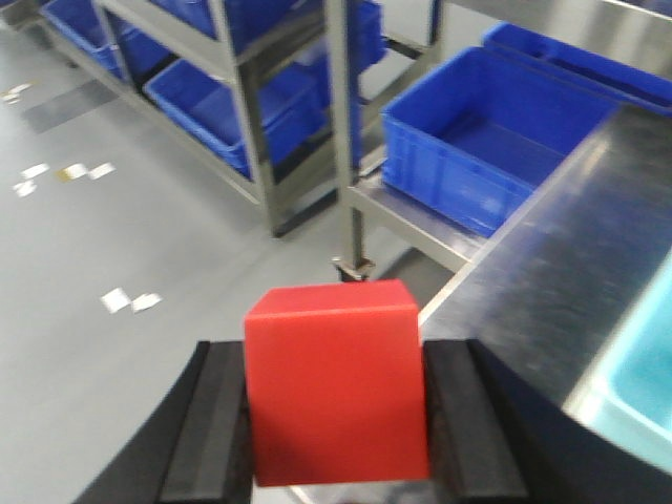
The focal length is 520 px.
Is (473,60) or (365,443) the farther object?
(473,60)

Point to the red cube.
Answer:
[336, 390]

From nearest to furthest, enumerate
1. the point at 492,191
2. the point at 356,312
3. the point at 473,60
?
the point at 356,312 → the point at 492,191 → the point at 473,60

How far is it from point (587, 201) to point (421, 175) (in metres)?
0.510

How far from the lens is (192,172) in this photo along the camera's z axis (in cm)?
170.6

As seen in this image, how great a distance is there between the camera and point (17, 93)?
205.3cm

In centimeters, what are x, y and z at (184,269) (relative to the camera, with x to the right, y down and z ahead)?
(-41.2, 9.4, 142.8)

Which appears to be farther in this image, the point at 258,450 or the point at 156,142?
the point at 156,142

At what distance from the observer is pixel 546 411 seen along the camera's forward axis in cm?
8.6

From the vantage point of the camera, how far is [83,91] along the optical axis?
2053mm

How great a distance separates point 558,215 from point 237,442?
0.436 m

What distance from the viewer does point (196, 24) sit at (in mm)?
1136

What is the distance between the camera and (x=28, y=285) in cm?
141.0

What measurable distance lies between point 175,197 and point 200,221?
14.1 centimetres

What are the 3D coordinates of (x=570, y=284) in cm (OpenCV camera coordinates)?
(18.5, 3.8, 41.2)

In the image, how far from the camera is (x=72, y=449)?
1.101 metres

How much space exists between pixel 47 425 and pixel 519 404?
129.5 cm

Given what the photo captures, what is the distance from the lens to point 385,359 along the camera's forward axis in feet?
0.336
